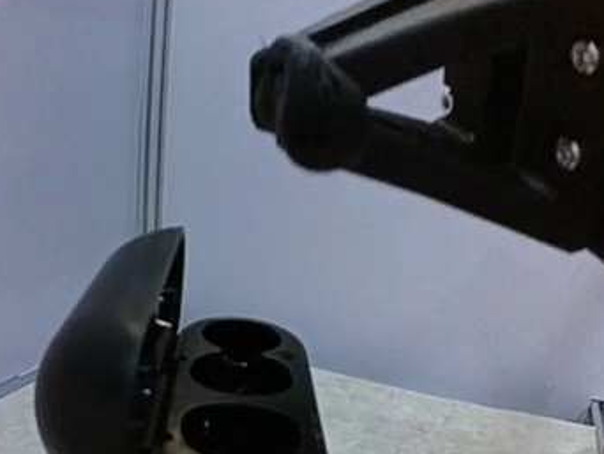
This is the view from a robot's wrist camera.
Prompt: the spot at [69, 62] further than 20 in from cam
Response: yep

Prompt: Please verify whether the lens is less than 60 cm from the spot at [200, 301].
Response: nope

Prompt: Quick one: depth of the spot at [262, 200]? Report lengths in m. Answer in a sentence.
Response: The spot at [262, 200] has a depth from the camera of 0.913 m.

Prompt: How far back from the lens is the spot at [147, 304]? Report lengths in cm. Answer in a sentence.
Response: The spot at [147, 304] is at a depth of 8.3 cm.

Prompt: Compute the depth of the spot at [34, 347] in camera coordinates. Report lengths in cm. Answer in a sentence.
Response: The spot at [34, 347] appears at a camera distance of 76.8 cm.

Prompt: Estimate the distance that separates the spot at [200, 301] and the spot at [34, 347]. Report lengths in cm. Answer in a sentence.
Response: Between the spot at [200, 301] and the spot at [34, 347], the distance is 30.1 cm.

